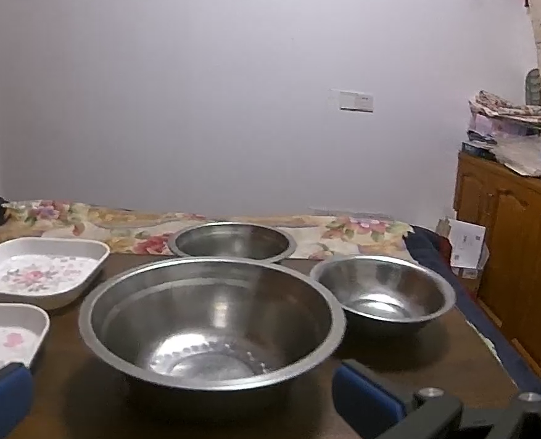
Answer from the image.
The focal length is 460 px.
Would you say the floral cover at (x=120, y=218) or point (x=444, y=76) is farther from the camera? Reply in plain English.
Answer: Of the floral cover at (x=120, y=218) and point (x=444, y=76), the one sitting further away is point (x=444, y=76).
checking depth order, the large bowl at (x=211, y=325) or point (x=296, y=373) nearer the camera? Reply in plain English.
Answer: Between the large bowl at (x=211, y=325) and point (x=296, y=373), the lens is nearest to point (x=296, y=373).
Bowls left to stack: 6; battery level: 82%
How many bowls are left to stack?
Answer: 6 bowls
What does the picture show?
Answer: Several shiny metal bowls and white floral trays sit on a dark table in a room with a plain pale wall and a wooden cabinet.
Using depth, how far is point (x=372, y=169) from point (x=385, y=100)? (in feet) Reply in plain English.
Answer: The real-world distance between point (x=372, y=169) and point (x=385, y=100) is approximately 1.1 ft.
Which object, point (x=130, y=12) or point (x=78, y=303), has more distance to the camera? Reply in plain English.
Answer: Between point (x=130, y=12) and point (x=78, y=303), the one lying at greater depth is point (x=130, y=12).
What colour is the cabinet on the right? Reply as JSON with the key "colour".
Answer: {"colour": "brown"}
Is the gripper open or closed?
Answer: The gripper is open.
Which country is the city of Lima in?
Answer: Peru
